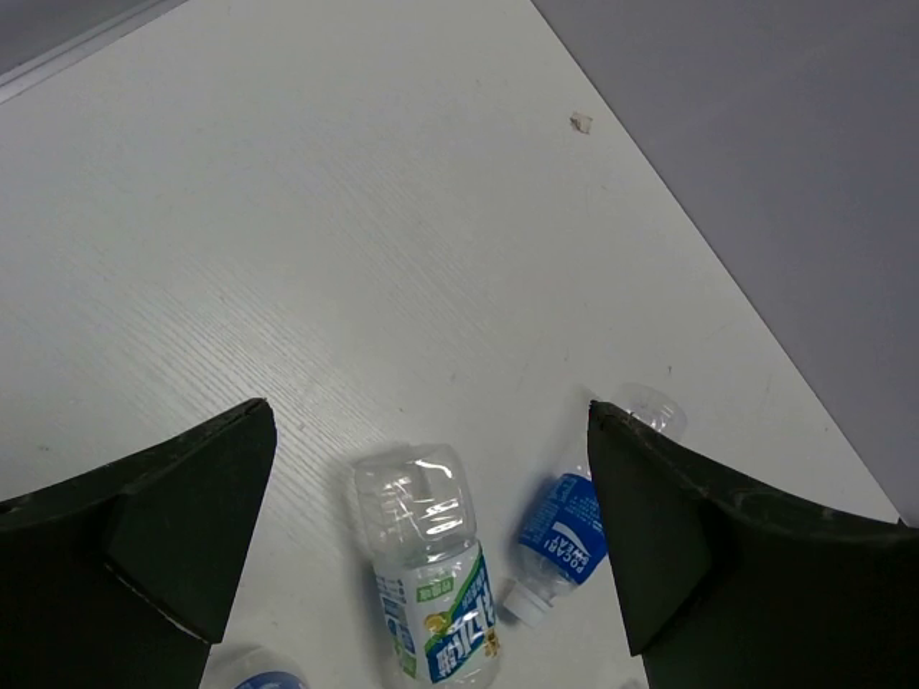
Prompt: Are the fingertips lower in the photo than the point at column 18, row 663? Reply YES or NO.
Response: NO.

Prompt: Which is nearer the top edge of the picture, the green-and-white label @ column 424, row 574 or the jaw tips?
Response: The jaw tips.

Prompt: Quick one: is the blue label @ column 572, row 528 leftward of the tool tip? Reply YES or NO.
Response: NO.

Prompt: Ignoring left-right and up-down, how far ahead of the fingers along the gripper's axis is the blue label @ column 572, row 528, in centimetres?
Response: Around 8.1 cm.

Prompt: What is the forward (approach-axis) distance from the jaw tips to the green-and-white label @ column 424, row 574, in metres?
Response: Around 0.029 m.

